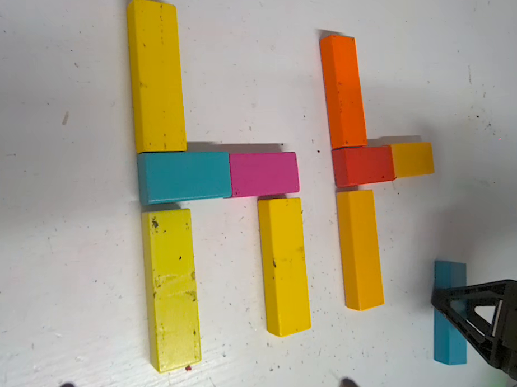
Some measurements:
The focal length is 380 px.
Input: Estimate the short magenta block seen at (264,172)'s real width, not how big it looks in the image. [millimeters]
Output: 28 mm.
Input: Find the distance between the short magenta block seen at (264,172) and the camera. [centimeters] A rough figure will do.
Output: 26 cm.
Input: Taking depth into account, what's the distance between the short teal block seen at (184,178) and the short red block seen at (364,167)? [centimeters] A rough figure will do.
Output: 17 cm.
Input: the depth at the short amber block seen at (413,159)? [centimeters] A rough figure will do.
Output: 35 cm.
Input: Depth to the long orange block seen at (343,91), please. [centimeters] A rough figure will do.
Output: 31 cm.
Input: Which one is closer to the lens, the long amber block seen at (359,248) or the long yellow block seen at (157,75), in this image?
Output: The long yellow block.
